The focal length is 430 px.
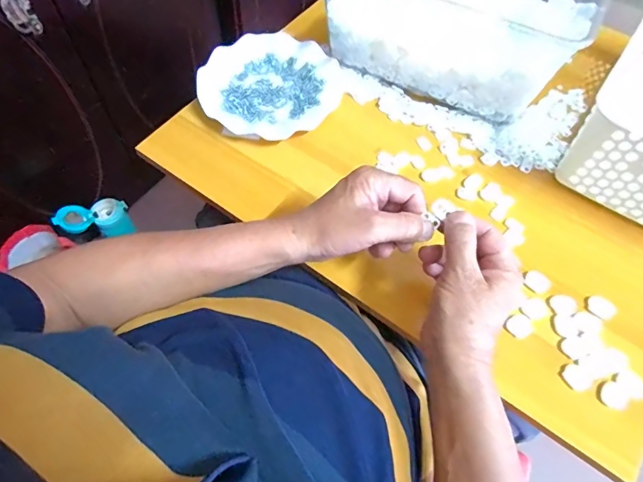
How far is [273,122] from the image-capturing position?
0.54 m

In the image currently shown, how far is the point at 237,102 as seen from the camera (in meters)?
0.55

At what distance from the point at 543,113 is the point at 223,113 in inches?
16.17

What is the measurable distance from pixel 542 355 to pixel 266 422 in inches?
11.83

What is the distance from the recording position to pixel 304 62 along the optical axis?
0.59 metres

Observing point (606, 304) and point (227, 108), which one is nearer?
point (606, 304)

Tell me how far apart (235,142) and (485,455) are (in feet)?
1.37

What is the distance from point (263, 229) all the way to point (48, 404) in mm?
220

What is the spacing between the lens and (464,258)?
0.35m

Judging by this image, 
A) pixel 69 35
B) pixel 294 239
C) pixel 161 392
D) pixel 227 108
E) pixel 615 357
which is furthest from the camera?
pixel 69 35

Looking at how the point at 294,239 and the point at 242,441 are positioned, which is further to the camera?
the point at 294,239

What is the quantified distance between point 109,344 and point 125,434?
0.07 meters

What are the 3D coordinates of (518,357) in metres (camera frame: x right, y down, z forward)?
(0.187, 0.112, 0.425)

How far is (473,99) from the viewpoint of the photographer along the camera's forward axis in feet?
1.77

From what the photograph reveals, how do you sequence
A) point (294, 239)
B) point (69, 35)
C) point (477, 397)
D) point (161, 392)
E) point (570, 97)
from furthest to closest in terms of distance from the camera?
1. point (69, 35)
2. point (570, 97)
3. point (294, 239)
4. point (477, 397)
5. point (161, 392)

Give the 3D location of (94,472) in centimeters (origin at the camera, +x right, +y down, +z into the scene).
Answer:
(-9.5, 9.6, 16.9)

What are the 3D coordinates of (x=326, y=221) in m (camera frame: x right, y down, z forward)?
(0.003, -0.016, 0.359)

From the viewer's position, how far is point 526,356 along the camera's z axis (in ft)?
1.39

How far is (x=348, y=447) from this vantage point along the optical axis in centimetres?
26.7

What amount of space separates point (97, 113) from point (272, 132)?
22.77 inches

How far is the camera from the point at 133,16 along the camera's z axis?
801 millimetres

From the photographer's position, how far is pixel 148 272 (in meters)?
0.35

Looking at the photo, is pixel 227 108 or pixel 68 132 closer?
pixel 227 108
